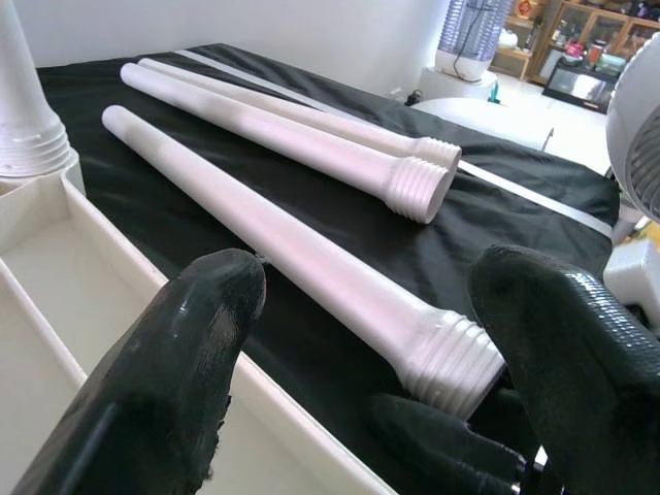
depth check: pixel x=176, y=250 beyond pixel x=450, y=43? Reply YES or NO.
NO

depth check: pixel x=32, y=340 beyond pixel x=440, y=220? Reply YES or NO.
NO

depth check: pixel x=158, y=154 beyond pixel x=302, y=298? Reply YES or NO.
YES

